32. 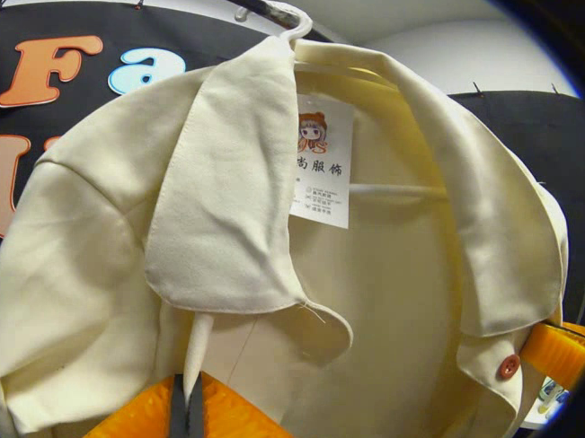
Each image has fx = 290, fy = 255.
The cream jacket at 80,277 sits 0.117 m from the camera.
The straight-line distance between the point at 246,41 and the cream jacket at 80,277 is 1.096 m.
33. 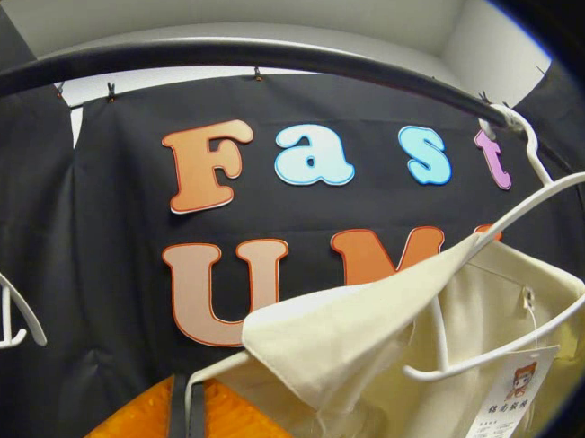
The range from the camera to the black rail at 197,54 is 0.100 m.
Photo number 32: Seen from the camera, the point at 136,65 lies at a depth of 0.615 m.
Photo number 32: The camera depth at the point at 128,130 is 0.137 m.
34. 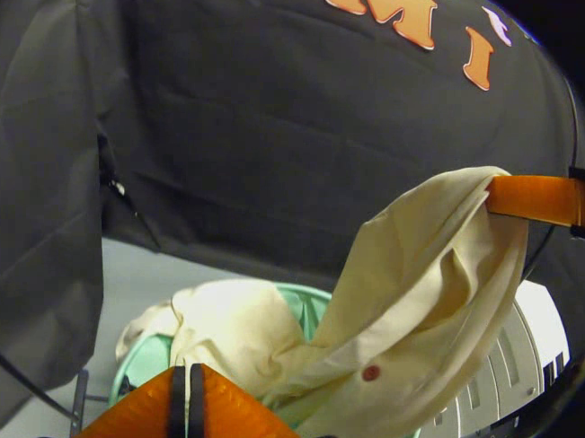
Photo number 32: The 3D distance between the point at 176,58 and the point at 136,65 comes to 0.135 m.
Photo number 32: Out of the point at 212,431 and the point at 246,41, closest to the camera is the point at 212,431.
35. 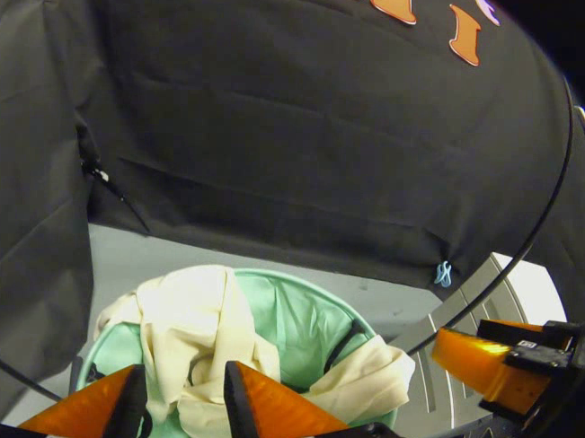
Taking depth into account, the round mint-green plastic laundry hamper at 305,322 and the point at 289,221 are 0.681 m apart.
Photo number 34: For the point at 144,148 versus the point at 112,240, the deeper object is the point at 112,240.
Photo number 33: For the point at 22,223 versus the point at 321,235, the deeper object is the point at 321,235.
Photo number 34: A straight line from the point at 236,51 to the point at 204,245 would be 0.792 m long.
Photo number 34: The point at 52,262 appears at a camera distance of 0.520 m.
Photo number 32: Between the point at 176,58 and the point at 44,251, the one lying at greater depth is the point at 176,58.
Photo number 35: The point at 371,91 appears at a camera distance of 0.693 m.
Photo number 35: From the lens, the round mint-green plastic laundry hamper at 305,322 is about 0.390 m away.
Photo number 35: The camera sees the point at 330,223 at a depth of 1.071 m.
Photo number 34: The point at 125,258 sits 0.937 m from the camera.
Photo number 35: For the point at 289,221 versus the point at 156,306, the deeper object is the point at 289,221.
